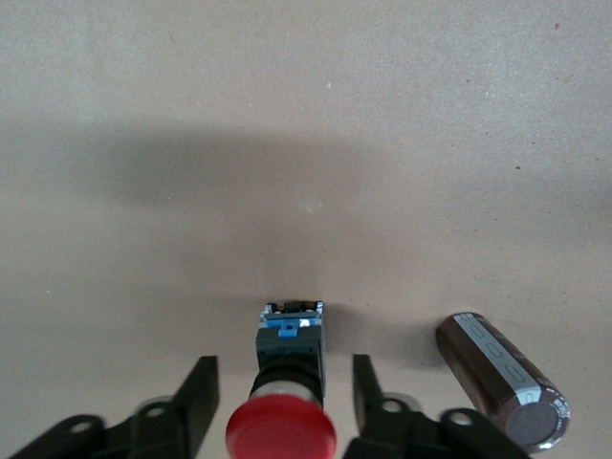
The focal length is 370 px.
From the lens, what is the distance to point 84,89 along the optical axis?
0.536 feet

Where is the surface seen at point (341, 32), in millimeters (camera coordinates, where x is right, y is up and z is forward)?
(14, 83, 153)

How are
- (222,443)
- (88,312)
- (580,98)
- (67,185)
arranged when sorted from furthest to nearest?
(222,443), (88,312), (67,185), (580,98)

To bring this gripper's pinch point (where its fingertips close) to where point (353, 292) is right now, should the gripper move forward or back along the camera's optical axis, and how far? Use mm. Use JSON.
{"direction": "forward", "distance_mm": 23}

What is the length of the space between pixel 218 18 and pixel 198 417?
15.6cm

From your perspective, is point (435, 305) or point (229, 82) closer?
point (229, 82)

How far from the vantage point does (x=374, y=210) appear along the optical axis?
174mm

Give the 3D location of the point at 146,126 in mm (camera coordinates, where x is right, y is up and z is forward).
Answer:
(-74, 49, 167)

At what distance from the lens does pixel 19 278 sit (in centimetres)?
19.3

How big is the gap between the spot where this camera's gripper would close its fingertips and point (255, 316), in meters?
0.039

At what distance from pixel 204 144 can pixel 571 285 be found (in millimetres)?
190

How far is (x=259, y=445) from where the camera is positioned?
0.396 feet

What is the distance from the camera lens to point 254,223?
179 millimetres

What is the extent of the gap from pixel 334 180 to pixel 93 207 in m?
0.118

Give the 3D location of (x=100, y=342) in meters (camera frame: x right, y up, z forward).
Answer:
(-0.115, -0.060, 0.203)

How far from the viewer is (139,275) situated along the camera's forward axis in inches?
7.47

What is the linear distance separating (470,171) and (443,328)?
0.258 ft

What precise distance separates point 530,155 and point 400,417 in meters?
0.127

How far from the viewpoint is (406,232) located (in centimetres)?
17.7

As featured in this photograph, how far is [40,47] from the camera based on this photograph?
0.522 feet

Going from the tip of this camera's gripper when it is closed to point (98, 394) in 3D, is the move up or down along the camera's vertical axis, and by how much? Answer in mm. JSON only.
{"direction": "down", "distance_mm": 31}

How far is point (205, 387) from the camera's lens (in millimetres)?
140

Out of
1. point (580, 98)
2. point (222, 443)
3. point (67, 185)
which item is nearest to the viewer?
point (580, 98)

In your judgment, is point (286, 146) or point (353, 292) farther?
point (353, 292)

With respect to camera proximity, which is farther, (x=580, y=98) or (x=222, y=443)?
(x=222, y=443)

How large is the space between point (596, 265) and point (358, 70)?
147 mm

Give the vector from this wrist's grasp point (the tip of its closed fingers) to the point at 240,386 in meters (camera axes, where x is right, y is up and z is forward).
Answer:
(-0.028, -0.024, 0.043)
